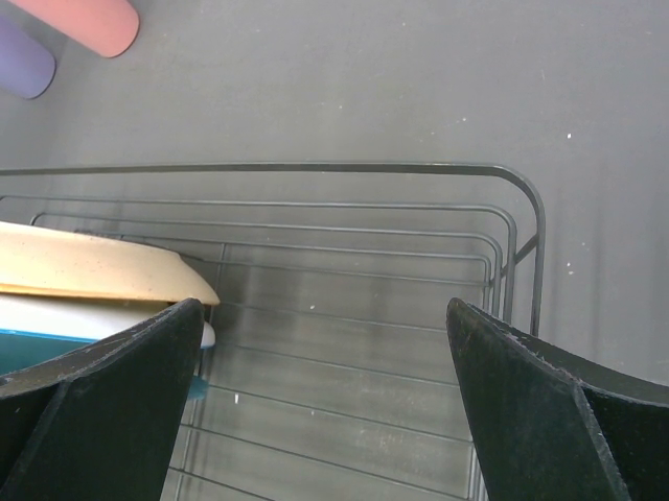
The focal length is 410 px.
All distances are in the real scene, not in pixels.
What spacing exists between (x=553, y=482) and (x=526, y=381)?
20mm

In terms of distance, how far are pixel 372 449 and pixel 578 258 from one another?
175 mm

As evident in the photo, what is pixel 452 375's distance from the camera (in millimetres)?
256

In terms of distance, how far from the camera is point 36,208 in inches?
16.79

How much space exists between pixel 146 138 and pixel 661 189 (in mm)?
408

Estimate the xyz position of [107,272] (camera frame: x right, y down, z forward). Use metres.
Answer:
(-0.110, 0.009, 0.197)

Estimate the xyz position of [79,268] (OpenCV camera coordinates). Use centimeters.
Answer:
(-11.7, 0.7, 18.7)

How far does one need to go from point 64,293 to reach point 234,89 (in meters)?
0.252

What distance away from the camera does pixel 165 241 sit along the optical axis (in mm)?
357

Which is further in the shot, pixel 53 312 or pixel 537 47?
pixel 537 47

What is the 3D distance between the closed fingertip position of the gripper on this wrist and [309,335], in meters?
0.150

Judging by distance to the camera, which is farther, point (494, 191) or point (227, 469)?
point (227, 469)

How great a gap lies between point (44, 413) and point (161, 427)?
5.1cm

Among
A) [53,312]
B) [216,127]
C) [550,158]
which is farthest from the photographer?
[216,127]

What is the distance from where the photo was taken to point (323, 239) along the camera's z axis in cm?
30.4

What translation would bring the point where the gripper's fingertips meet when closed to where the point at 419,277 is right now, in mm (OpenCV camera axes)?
(61, -5, 125)

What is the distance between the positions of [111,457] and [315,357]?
0.677 ft

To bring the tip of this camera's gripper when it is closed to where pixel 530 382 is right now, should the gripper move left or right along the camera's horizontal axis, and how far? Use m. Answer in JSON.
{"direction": "right", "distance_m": 0.046}

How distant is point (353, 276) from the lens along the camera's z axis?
11.45 inches

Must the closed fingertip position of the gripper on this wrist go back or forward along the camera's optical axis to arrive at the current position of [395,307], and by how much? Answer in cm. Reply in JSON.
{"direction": "forward", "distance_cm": 12.7}

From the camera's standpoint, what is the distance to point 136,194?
1.246 feet

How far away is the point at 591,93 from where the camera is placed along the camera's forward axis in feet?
0.851

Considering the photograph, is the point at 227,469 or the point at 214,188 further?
the point at 214,188

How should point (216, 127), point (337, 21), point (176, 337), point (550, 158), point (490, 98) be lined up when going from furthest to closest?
point (216, 127) > point (337, 21) > point (490, 98) > point (550, 158) > point (176, 337)

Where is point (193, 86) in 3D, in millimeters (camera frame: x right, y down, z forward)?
(-132, -158, 382)

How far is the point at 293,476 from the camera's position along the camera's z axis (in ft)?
0.910

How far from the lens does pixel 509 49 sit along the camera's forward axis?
11.17 inches
